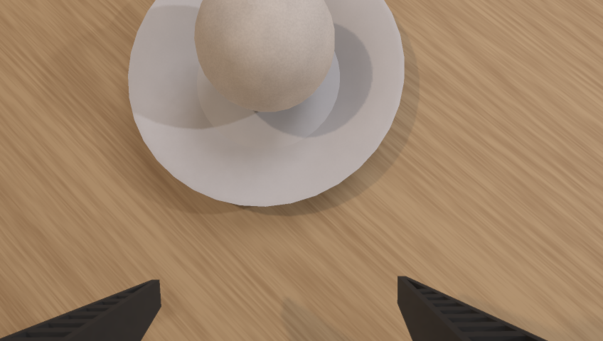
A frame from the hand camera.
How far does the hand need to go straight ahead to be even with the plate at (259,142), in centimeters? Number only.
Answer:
8.0
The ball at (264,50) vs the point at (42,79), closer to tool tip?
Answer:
ball at (264,50)
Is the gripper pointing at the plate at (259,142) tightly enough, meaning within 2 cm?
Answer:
Nope.
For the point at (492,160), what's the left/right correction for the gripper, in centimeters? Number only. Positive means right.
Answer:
11.2
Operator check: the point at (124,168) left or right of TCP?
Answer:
left
